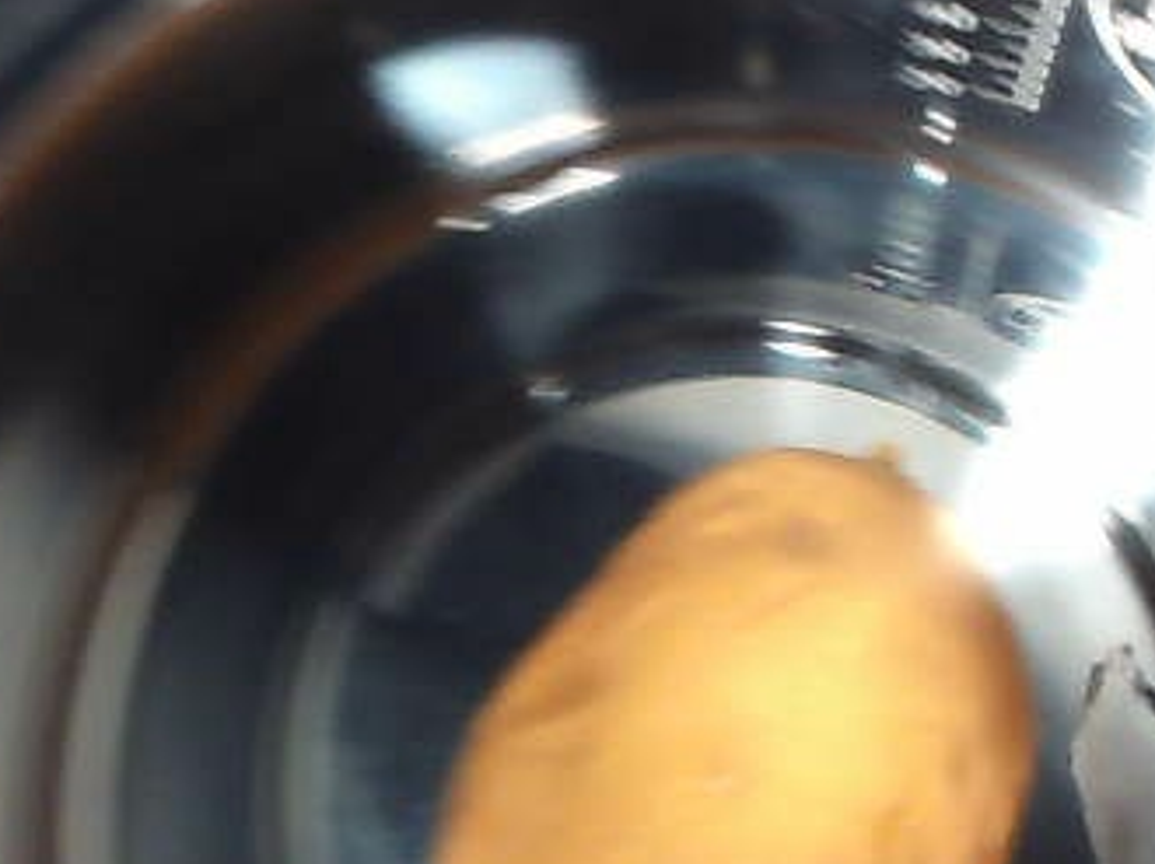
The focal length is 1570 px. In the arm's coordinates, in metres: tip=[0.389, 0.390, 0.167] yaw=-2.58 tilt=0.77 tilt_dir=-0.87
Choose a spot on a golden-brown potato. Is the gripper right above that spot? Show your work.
Golden-brown potato: pixel (736, 806)
Spot straight below the gripper: (575, 771)
Gap right in the picture ≈ 0.017 m
Gap up in the picture ≈ -0.003 m
Picture right, in the arm's axes = (cos(yaw), sin(yaw)) = (cos(-2.58), sin(-2.58)) = (-0.846, -0.533)
Picture up, in the arm's axes = (-sin(yaw), cos(yaw)) = (0.533, -0.846)
Move = gap right × picture right + gap up × picture up = 0.017 × (-0.846, -0.533) + (-0.003) × (0.533, -0.846) = (-0.016, -0.007) m
New position = tip + move = (0.389, 0.390) + (-0.016, -0.007) = (0.373, 0.383) m
Distance to move = √((-0.016)² + (-0.007)²) = 0.017 m
Lined up (within 0.02 m)? 0.017 < 0.02, so yes
